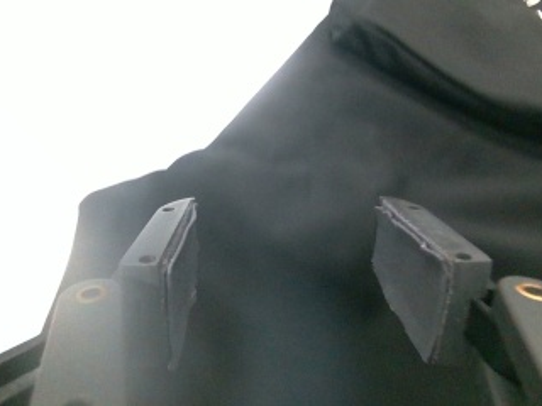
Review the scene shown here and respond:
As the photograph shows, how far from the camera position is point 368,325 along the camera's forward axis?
12.1cm

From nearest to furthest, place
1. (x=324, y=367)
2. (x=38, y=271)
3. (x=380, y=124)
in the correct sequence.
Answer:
(x=324, y=367), (x=38, y=271), (x=380, y=124)

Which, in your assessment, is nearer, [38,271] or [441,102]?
[38,271]

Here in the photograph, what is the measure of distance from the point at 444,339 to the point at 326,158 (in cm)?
10.4

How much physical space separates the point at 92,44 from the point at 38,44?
3.7 centimetres

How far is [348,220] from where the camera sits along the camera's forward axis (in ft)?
0.47

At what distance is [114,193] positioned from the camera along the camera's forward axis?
16.1 cm

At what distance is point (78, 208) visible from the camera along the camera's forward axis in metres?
0.16

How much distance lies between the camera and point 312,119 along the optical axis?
0.572 feet

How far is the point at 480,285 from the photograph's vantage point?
0.07 meters

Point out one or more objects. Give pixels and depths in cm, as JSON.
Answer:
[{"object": "dark cloth", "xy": [403, 127], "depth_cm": 17.3}]

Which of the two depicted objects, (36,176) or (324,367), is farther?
(36,176)

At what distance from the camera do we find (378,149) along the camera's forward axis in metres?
0.17

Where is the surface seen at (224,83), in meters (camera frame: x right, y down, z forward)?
(-0.026, -0.065, 0.200)

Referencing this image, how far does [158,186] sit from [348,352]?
10.3cm

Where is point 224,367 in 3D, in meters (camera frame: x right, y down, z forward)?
(-0.015, 0.052, 0.114)

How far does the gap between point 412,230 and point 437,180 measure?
0.291 feet

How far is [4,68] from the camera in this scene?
0.21 meters
